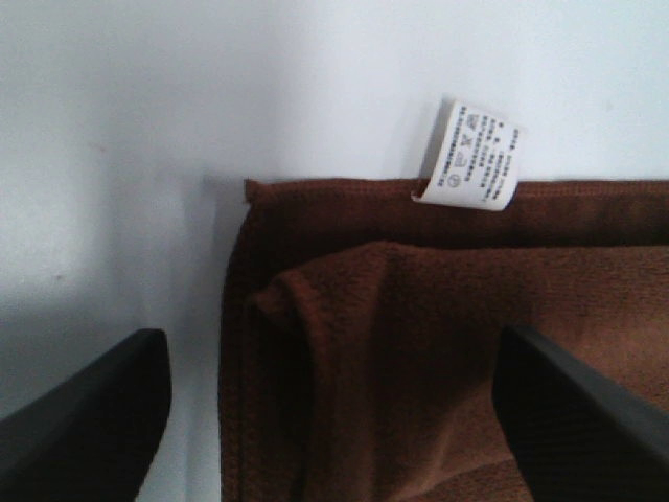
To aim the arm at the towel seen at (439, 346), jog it 26 mm right and 1 mm up.
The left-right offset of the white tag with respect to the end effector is 44 mm right.
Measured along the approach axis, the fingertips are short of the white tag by 57 mm.
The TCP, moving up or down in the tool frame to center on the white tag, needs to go 36 mm up.
